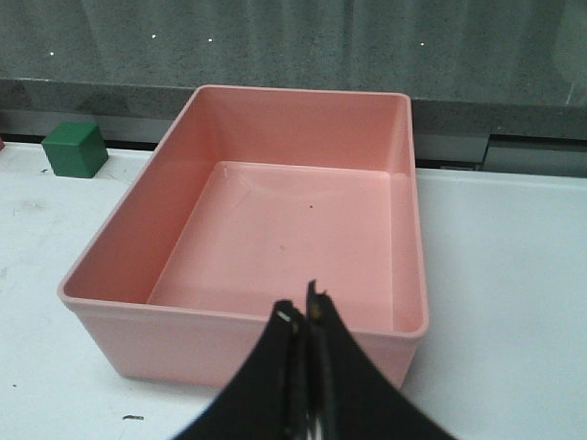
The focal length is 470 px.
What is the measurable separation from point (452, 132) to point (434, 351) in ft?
0.891

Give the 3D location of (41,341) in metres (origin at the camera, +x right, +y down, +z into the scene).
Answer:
(-0.214, 0.103, 0.409)

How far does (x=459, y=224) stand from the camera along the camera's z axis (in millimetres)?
505

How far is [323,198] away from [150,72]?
0.892 ft

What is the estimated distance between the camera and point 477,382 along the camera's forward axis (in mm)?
372

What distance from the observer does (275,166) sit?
1.930ft

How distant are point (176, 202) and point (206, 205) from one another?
5.5cm

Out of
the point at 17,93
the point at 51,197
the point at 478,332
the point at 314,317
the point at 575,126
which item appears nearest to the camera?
the point at 314,317

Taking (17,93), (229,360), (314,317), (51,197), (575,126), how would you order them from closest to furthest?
1. (314,317)
2. (229,360)
3. (575,126)
4. (51,197)
5. (17,93)

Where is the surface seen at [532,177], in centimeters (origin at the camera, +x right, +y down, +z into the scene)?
(28.4, -5.0, 56.3)

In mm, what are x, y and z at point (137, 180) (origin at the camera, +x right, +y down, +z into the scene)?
(-133, -34, 405)

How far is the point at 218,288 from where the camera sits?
44.4 cm

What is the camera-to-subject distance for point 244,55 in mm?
624

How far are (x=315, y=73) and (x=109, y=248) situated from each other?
1.115 ft

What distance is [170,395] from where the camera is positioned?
369 mm

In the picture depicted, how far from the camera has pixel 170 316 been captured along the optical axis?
12.01 inches

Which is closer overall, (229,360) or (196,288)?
(229,360)

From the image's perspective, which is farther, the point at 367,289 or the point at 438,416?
the point at 367,289

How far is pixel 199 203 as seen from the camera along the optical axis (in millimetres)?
536

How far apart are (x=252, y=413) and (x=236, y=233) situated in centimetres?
43.2

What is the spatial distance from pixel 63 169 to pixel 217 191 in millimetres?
196

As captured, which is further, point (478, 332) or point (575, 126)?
point (575, 126)

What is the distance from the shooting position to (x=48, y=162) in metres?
0.613
